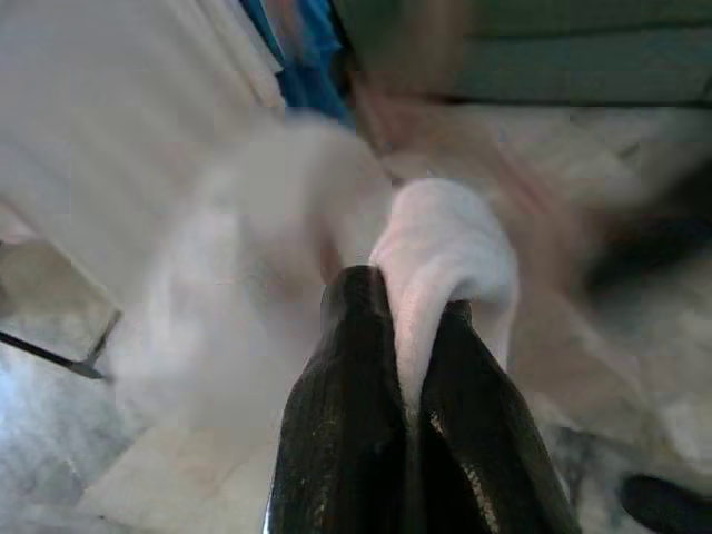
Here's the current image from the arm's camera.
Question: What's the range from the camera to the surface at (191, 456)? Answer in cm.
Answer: 83.1 centimeters

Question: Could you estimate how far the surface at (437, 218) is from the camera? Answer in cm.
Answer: 9.0 centimeters

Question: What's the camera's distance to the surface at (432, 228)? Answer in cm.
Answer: 8.6 centimeters

